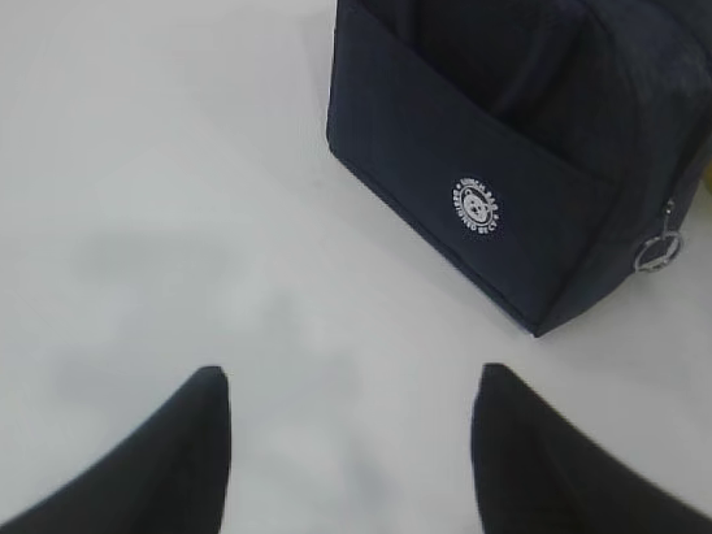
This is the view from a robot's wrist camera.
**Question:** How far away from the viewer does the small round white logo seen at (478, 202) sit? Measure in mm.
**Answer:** 360 mm

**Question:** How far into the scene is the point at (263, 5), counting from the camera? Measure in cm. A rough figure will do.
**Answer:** 59 cm

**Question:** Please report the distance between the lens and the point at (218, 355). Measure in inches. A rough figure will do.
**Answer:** 15 in

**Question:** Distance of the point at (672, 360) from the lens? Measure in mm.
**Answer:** 383 mm

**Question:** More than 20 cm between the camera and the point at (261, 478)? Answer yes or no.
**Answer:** Yes

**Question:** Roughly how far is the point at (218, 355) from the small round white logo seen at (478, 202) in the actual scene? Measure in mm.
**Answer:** 177 mm

